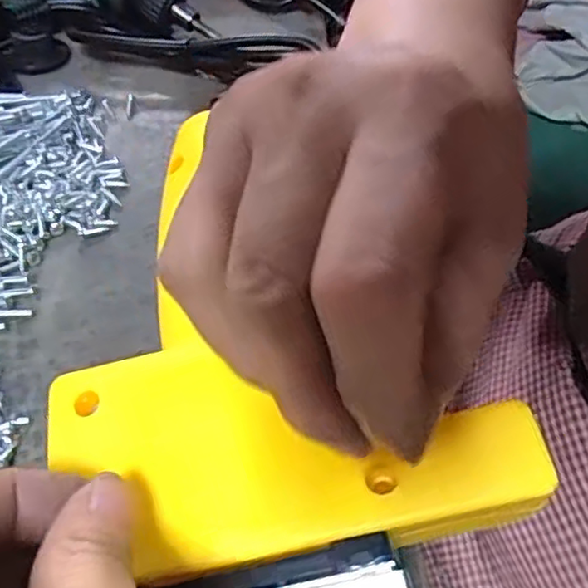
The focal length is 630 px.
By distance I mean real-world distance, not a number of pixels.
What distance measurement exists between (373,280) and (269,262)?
22 millimetres

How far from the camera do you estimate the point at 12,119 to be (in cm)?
30.2

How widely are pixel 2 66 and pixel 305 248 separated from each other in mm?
317

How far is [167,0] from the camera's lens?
34.9 cm

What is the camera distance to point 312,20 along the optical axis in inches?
14.77

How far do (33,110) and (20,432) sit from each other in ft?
0.566

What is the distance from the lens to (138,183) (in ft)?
0.975

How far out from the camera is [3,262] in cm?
26.4

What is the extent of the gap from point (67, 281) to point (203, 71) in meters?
0.149

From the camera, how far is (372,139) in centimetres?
11.4

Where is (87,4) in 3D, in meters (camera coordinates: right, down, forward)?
(-0.126, -0.177, 0.367)

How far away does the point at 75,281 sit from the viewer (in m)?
0.263

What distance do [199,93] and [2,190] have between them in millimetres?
118

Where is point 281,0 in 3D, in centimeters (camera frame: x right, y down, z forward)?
(-0.8, -18.5, 38.3)

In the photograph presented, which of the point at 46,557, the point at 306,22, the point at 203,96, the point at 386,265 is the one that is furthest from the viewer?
the point at 306,22

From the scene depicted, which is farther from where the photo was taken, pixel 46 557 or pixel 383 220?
pixel 46 557

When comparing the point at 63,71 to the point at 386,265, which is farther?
the point at 63,71

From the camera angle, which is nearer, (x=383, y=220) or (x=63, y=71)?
(x=383, y=220)

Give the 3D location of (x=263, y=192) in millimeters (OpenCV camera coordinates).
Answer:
(-6, -20, 120)

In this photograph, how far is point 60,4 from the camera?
37.0cm

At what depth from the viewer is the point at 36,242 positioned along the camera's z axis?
0.895 feet

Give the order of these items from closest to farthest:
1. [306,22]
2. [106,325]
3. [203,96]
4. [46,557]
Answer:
1. [46,557]
2. [106,325]
3. [203,96]
4. [306,22]

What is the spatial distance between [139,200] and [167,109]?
0.068 metres
